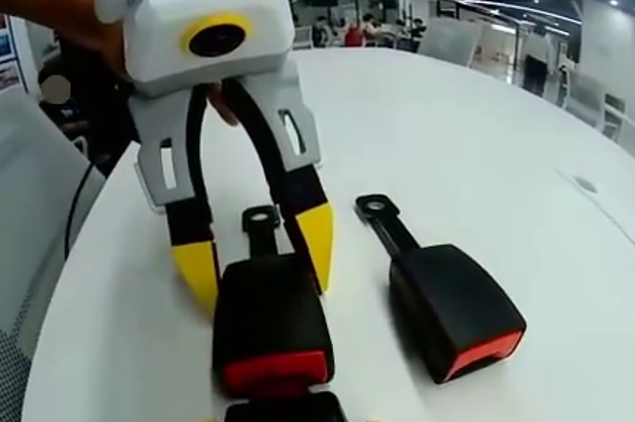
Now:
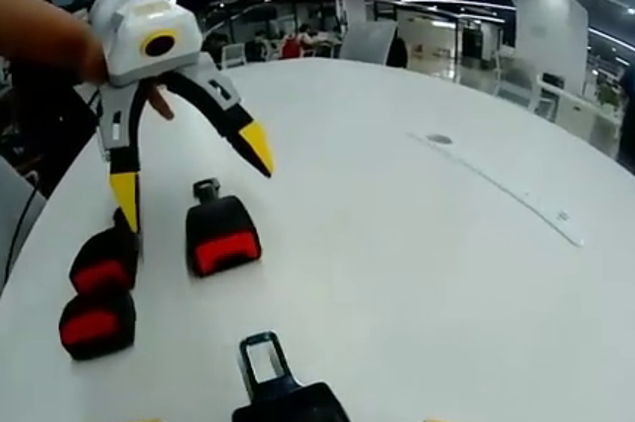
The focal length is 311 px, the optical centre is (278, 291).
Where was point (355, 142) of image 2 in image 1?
[515, 173]
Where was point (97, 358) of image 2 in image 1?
out of view
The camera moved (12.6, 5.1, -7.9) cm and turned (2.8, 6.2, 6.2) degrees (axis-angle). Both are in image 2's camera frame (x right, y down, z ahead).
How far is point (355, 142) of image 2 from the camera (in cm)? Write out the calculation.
Match in image 1: (515, 173)
Lens distortion: too large to triangulate
Depth ≈ 38.0 cm
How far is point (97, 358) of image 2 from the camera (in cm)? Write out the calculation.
Match in image 1: out of view, so can't triangulate
Depth ≈ 17.7 cm
